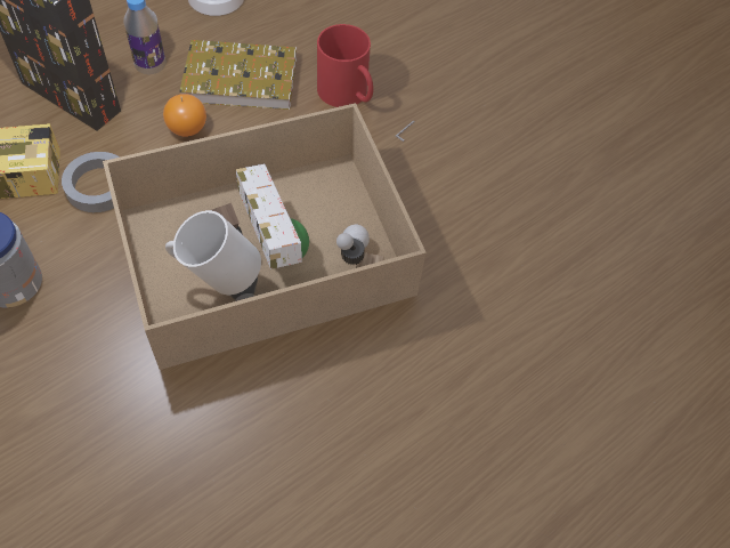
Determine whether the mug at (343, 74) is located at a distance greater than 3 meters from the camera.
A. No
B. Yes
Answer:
A.
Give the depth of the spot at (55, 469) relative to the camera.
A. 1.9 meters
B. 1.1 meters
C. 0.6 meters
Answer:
B.
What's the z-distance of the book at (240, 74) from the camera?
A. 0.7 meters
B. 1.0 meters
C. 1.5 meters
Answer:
C.
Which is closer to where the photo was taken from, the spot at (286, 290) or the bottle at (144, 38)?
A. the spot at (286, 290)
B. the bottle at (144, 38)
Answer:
A.
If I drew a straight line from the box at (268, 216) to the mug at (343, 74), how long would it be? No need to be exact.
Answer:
0.3 meters.
